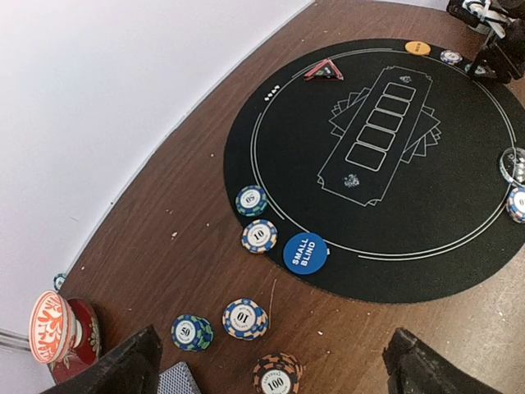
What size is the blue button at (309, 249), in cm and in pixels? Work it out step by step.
Real span ≈ 4.8 cm
Opposite edges: (289, 269), (321, 238)
Span in the image = √((321 − 289)² + (269 − 238)²) = 45 px
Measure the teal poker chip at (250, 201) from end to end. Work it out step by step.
Real span ≈ 4.1 cm
Opposite edges: (235, 201), (267, 201)
Span in the image = 267 − 235 = 32 px
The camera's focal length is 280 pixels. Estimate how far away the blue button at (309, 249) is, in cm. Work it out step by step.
Distance from the camera = focal length × real span ÷ span in the image = 280 × 4.8 ÷ 45 = 29.9 cm
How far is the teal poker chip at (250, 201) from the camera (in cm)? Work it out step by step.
Distance from the camera = focal length × real span ÷ span in the image = 280 × 4.1 ÷ 32 = 35.9 cm
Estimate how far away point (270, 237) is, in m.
0.311
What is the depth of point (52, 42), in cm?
28.0
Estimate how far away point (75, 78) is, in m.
0.338
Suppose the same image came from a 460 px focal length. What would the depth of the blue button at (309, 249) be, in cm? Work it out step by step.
Distance from the camera = focal length × real span ÷ span in the image = 460 × 4.8 ÷ 45 = 49.1 cm
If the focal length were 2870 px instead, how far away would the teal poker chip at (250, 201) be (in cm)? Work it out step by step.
Distance from the camera = focal length × real span ÷ span in the image = 2870 × 4.1 ÷ 32 = 367.7 cm
